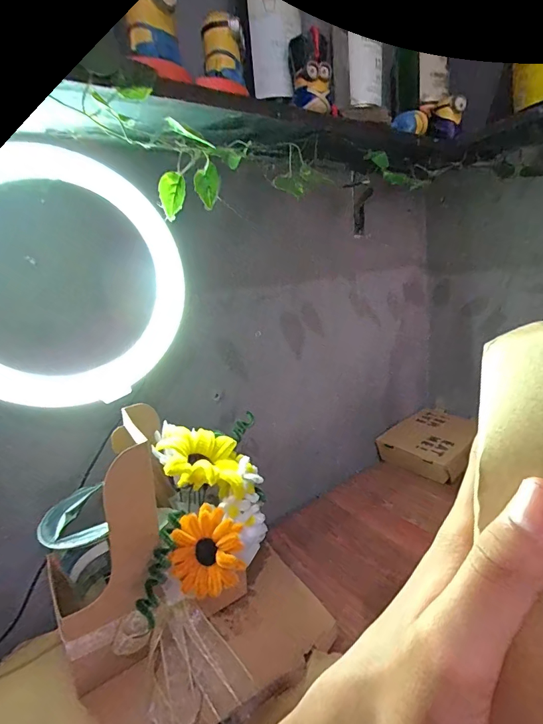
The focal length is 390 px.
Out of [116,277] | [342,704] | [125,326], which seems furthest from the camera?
[125,326]

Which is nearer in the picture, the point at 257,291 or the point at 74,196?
the point at 74,196

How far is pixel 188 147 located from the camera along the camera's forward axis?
14.67 inches

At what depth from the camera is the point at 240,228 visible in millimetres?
555

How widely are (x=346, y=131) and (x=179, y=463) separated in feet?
1.486

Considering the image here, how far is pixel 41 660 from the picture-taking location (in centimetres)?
40.1

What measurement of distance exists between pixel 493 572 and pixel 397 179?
0.513m

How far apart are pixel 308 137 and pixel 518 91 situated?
0.339m

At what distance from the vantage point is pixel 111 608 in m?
0.350

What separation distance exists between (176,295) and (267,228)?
0.197 metres

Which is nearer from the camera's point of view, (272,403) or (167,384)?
(167,384)

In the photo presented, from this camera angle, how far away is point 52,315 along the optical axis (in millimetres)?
399

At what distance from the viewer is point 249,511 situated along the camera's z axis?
416 mm

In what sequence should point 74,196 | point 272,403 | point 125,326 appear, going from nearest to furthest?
point 74,196 → point 125,326 → point 272,403

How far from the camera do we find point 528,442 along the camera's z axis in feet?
0.396

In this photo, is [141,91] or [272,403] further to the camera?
[272,403]

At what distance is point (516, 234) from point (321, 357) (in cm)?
40.8

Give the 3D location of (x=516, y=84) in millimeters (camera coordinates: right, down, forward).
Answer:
(349, -396, 553)

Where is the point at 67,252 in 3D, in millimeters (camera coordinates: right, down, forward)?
(-183, -98, 348)

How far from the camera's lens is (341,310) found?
0.707 m

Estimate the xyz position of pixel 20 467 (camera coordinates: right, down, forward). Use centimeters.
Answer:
(-28.1, 11.8, 43.4)

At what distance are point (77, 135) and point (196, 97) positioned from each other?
0.140 metres

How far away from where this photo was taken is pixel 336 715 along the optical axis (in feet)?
0.480
